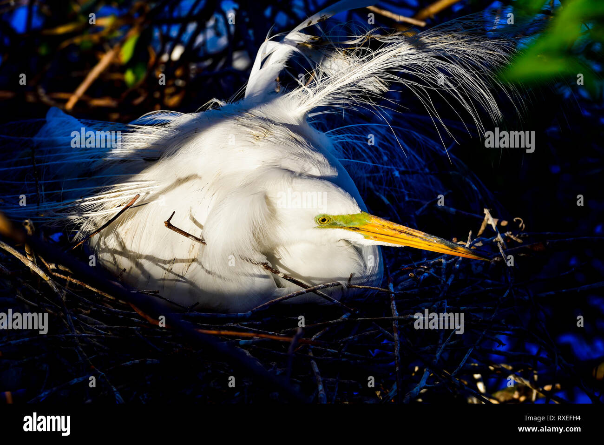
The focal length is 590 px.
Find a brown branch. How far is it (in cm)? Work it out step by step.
Location: (108, 221)
Edge pixels: (71, 249), (140, 195)
Size in the image = √((140 − 71)² + (249 − 195)²) = 88 px
Physical size ≈ 7.3 cm
Distance = focal length × physical size ÷ size in the image = 590 × 7.3 ÷ 88 = 48.9 cm
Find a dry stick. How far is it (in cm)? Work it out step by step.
Location: (267, 302)
Edge pixels: (187, 315), (341, 283)
Size in the image = √((341 − 187)² + (315 − 283)²) = 157 px
Physical size ≈ 12.0 cm
Distance = focal length × physical size ÷ size in the image = 590 × 12.0 ÷ 157 = 45.1 cm
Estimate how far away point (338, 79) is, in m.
0.56
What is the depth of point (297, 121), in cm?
59.7
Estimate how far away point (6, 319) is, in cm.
45.3
